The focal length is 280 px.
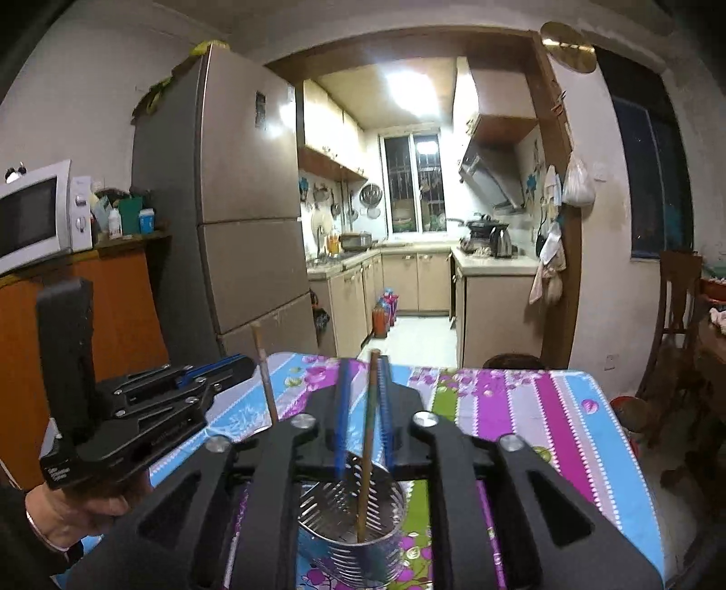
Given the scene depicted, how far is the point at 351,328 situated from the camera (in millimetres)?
2102

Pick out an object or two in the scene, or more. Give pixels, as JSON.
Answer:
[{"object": "microwave", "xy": [36, 213]}, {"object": "holder", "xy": [350, 522]}]

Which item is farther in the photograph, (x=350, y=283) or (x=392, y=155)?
(x=392, y=155)

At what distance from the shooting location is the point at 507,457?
0.06 metres

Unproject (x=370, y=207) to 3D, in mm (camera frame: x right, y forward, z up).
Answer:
(61, 3344, 1162)

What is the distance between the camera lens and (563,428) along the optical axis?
0.32 m

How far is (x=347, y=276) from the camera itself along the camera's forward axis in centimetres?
202.0

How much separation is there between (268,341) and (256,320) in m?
0.11

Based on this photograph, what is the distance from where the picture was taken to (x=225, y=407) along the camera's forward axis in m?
0.48

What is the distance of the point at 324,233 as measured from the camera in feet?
9.36

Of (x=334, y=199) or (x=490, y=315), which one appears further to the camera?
(x=334, y=199)

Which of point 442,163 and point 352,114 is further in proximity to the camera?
point 442,163

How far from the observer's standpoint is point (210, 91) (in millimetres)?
614

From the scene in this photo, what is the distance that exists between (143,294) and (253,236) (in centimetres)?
45.7

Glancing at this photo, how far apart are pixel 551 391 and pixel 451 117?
10.691ft

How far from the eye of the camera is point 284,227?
110.1 centimetres

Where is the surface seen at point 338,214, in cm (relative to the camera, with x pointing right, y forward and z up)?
(-31.5, 321.0, 102.6)

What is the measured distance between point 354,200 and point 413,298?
1.44 metres
